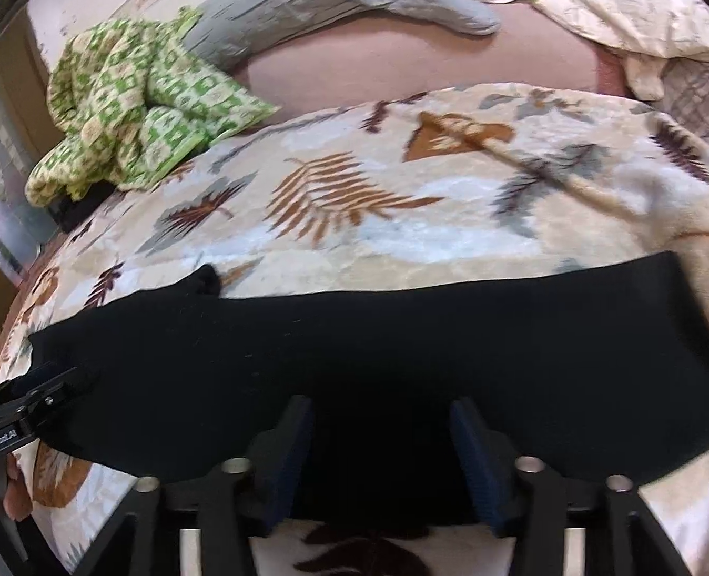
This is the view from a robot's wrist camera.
### what depth is the surface at (266, 275) at
I need it in cm. Just the number.
23.1

### So how far away from us is the blanket seen at (372, 209) in this picture? I need it in cm. Just the number.
24.7

### is the camera less than 21 centimeters away from the surface at (395, 125)
No.

